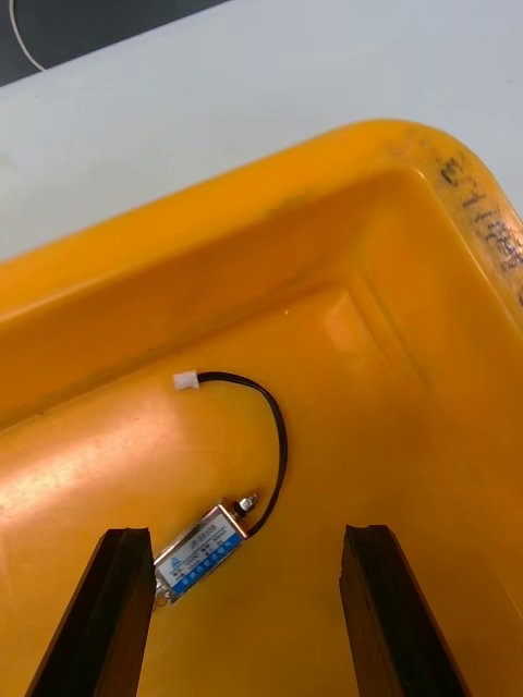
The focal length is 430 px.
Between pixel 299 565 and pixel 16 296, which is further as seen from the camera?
pixel 299 565

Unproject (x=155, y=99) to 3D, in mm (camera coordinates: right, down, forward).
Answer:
(-43, -107, 190)

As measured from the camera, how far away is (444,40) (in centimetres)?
20.3

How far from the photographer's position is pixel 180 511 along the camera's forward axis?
14.7 cm

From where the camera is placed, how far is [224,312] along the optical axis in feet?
0.474

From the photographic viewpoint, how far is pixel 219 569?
0.143 meters

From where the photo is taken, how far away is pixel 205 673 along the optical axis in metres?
0.135

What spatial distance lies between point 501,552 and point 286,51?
0.223m

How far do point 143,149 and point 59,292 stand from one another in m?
0.114

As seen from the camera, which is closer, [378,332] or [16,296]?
[16,296]

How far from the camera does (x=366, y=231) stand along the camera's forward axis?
0.129m

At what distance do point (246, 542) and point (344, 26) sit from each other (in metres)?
0.232

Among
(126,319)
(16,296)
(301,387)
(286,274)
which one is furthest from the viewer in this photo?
(301,387)

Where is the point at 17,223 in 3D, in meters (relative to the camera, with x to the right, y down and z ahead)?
(-0.095, -0.047, 0.174)

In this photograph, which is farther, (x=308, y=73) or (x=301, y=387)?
(x=308, y=73)

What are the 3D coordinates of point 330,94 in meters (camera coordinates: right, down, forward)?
(0.036, -0.111, 0.193)

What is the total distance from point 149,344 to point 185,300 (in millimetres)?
28

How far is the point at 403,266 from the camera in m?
0.124

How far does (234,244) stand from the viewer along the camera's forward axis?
0.347 ft

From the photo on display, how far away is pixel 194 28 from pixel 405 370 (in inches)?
7.30

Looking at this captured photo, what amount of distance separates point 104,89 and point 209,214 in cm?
13.7

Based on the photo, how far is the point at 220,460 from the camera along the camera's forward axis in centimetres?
15.1

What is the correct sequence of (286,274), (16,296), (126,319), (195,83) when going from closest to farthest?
(16,296) → (126,319) → (286,274) → (195,83)
